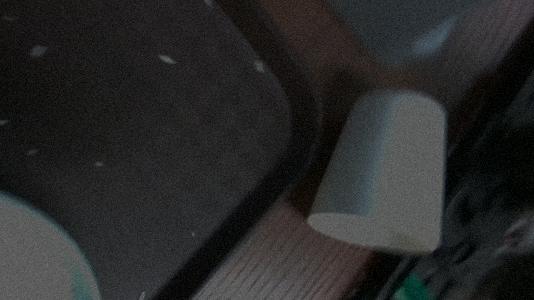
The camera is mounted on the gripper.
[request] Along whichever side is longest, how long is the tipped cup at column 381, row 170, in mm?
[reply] Approximately 103 millimeters.
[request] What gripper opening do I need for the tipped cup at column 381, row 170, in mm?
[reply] Approximately 65 millimeters.
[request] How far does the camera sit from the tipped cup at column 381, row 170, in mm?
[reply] Approximately 223 millimeters.
